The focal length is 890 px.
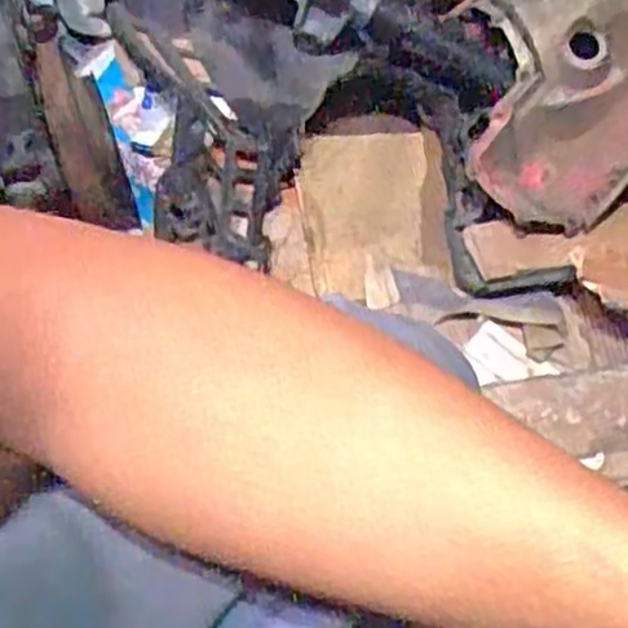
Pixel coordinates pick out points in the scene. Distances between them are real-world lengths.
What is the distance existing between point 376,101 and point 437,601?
0.799m

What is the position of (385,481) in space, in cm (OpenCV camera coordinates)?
(2.0, 4.5, 24.4)

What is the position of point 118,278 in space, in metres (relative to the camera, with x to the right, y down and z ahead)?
(-0.058, -0.011, 0.270)

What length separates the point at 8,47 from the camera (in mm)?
672

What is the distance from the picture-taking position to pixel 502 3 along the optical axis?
92.1 centimetres

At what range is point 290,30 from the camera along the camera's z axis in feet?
3.029

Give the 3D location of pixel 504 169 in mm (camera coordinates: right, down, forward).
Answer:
(206, -156, 939)

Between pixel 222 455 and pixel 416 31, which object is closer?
pixel 222 455

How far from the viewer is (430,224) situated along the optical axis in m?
0.929

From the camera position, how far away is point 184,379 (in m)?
0.258

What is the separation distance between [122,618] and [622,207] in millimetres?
771

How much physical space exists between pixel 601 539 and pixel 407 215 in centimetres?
71.5

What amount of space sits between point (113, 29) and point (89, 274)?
2.446ft

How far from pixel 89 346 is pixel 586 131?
773 millimetres

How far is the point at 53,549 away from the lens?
32.8cm

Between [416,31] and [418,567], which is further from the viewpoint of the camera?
[416,31]

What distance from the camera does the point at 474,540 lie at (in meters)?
0.239

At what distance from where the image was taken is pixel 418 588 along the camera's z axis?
25.0 cm

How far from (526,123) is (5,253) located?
75.1 centimetres

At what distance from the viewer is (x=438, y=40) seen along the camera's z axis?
3.157ft

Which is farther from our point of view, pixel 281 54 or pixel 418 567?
pixel 281 54
